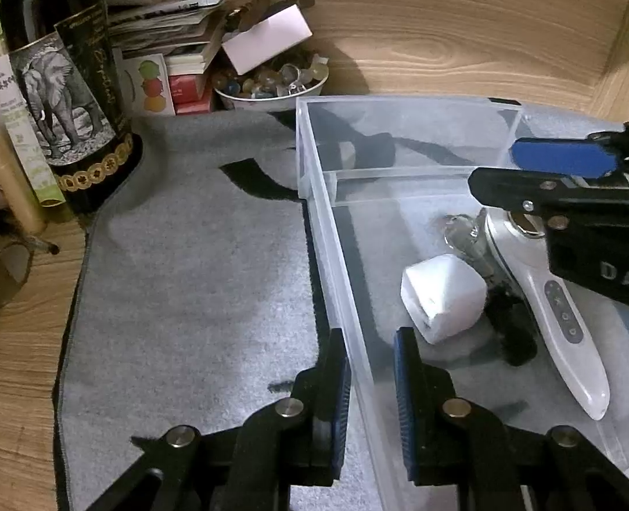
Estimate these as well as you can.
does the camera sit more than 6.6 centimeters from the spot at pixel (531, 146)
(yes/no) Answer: yes
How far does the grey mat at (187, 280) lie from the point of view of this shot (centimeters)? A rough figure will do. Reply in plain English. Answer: 21 centimeters, roughly.
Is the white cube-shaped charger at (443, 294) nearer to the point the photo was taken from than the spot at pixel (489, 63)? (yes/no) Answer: yes
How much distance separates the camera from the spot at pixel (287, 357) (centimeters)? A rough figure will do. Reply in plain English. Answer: It's roughly 18 centimeters from the lens.
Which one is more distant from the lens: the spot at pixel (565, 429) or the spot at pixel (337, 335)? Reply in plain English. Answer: Probably the spot at pixel (337, 335).
